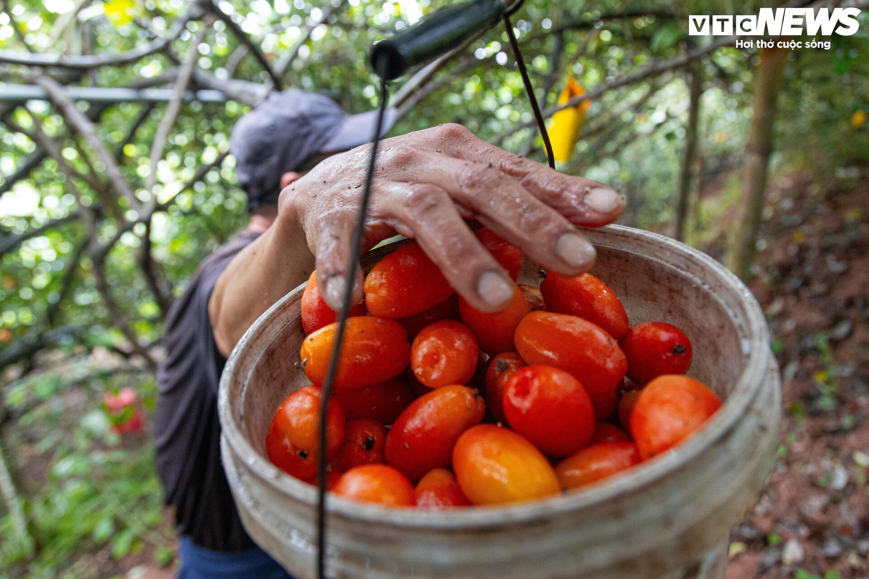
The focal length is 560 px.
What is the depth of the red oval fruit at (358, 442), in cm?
24.0
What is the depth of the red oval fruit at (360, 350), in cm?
24.1
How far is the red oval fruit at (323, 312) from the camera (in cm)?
25.4
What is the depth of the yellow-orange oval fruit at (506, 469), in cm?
19.2
